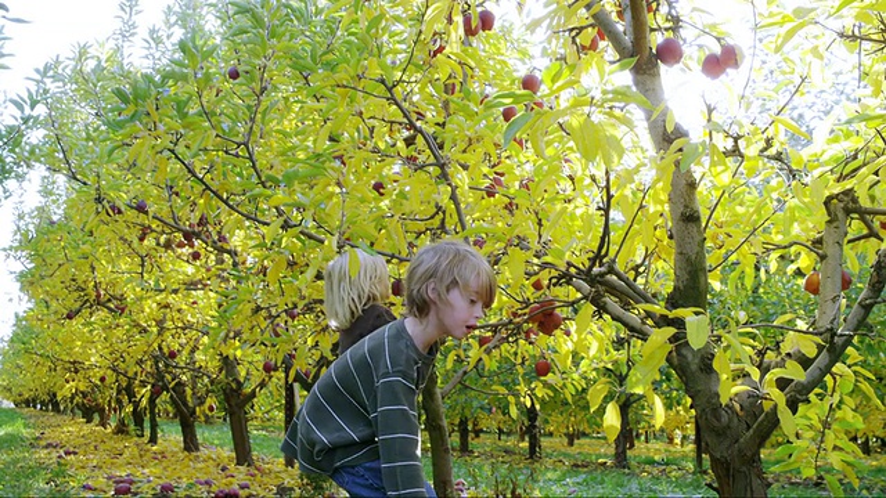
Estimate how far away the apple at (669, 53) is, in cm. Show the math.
Opposite edges: (669, 37), (669, 66)
Physical size ≈ 9.3 cm
Size in pixels = 66 - 37 = 29 px
Focal length ≈ 710 px
Depth = focal length * physical size / size in pixels = 710 * 9.3 / 29 = 227.7 cm
